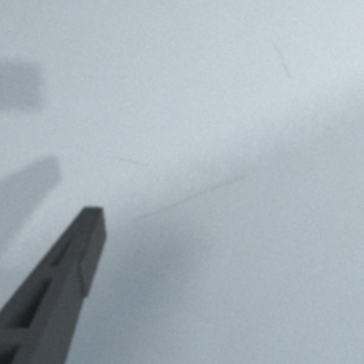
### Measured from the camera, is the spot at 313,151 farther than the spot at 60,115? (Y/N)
N

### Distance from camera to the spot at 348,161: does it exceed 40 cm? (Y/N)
N

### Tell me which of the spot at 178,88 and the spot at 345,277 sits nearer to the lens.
the spot at 345,277

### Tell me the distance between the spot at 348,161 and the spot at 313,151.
around 1.8 cm

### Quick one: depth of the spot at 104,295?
around 23.0 cm

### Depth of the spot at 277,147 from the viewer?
around 22.0 cm

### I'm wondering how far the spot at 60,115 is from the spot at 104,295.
around 11.2 cm

